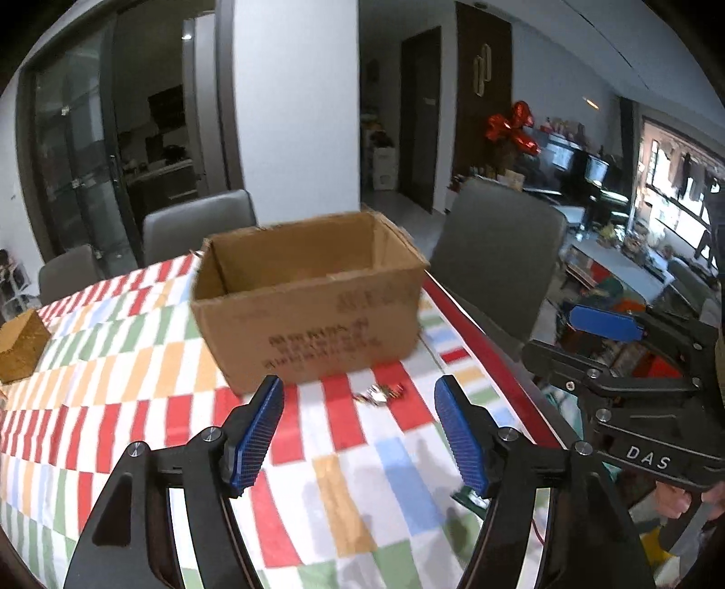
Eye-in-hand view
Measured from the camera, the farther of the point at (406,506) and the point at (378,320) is the point at (378,320).
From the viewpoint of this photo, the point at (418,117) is 2.56 meters away.
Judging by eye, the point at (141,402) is 0.29 meters from the camera.
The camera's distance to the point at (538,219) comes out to 0.58 meters.
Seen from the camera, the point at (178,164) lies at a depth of 2.38 meters.
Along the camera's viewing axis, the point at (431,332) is 0.40 meters out.
